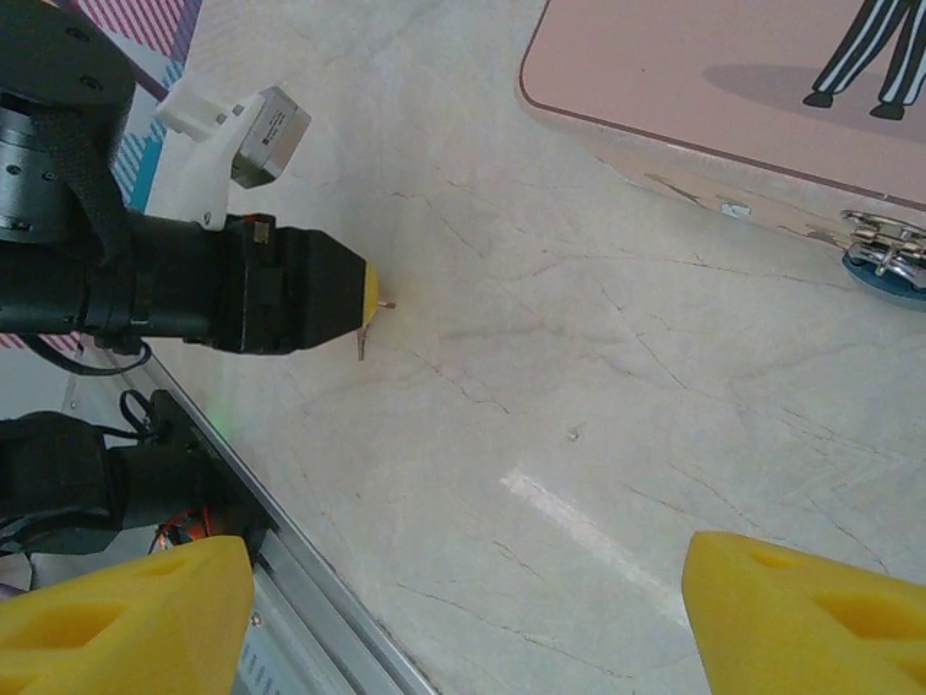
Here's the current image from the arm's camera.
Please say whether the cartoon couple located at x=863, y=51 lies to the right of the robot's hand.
yes
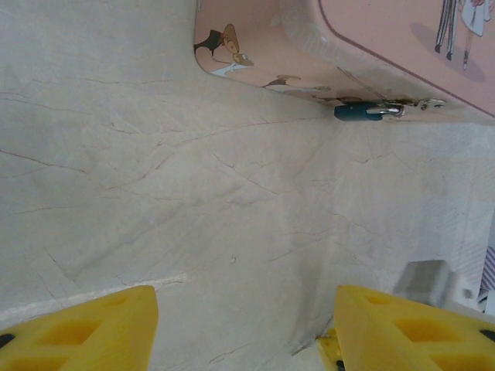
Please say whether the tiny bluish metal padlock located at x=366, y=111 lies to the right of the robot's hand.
yes
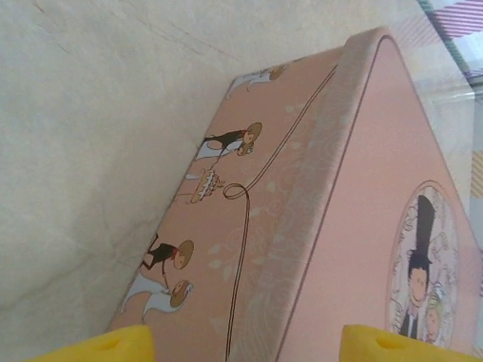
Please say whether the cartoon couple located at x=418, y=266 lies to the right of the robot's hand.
yes
